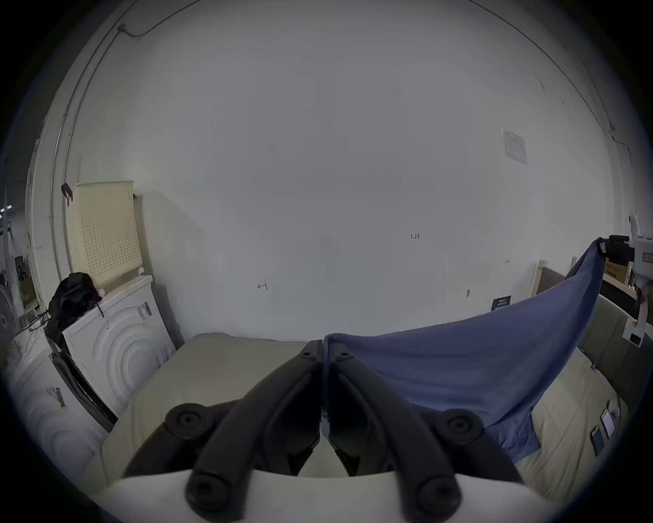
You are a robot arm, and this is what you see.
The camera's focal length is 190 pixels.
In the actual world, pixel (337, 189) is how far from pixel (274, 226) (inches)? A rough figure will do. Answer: I'd say 11 in.
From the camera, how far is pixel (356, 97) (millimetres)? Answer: Looks like 565 mm.
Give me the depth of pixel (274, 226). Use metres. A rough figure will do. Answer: Its depth is about 0.72 m.
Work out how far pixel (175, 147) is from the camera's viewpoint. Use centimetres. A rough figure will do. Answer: About 61 cm.
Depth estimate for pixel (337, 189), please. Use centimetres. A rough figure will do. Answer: About 68 cm.
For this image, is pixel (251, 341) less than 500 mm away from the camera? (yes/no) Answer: no
